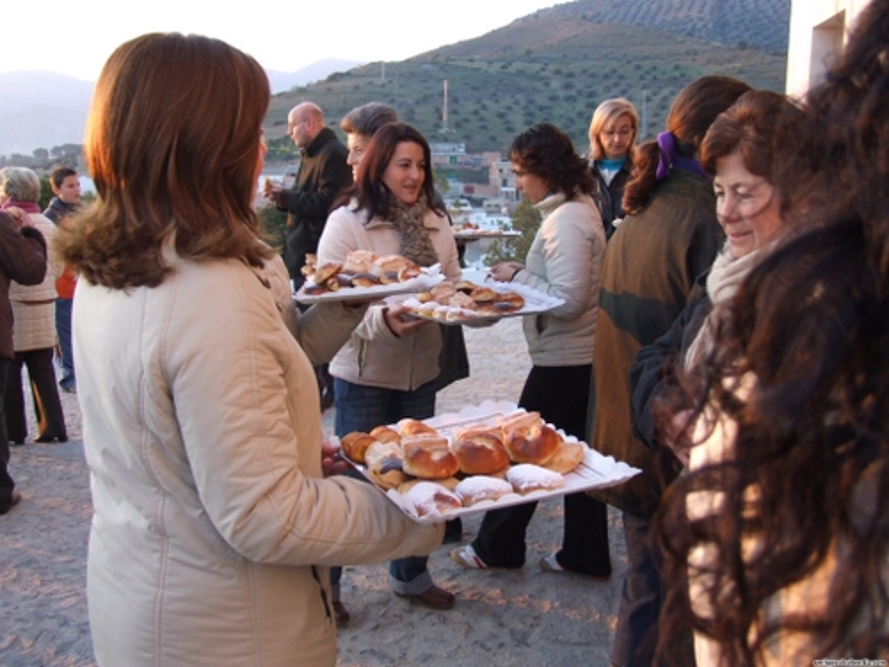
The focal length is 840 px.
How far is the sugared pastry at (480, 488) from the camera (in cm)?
198.7
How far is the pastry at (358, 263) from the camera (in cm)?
320.0
